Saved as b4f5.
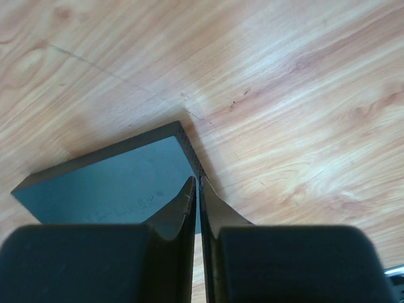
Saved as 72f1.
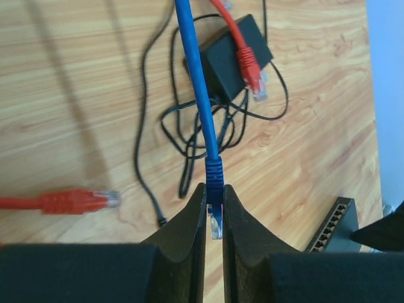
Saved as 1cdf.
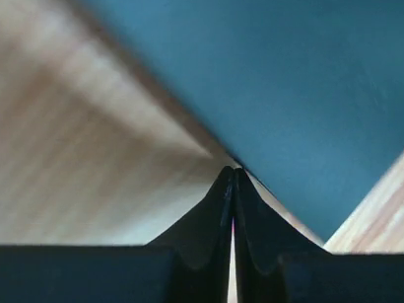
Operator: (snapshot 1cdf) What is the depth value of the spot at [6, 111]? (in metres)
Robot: 0.109 m
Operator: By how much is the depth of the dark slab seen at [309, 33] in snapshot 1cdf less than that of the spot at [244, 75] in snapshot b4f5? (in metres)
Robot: 0.032 m
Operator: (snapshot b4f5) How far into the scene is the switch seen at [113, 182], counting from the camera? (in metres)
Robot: 0.199 m
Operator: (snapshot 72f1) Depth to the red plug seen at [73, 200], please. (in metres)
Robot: 0.170 m
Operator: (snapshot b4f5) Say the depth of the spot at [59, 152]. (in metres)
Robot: 0.211 m
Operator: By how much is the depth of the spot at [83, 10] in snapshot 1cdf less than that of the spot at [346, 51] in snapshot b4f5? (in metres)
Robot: 0.053 m
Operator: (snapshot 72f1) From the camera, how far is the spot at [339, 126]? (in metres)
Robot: 0.465 m
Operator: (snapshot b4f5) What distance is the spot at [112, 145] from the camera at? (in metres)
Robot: 0.202 m
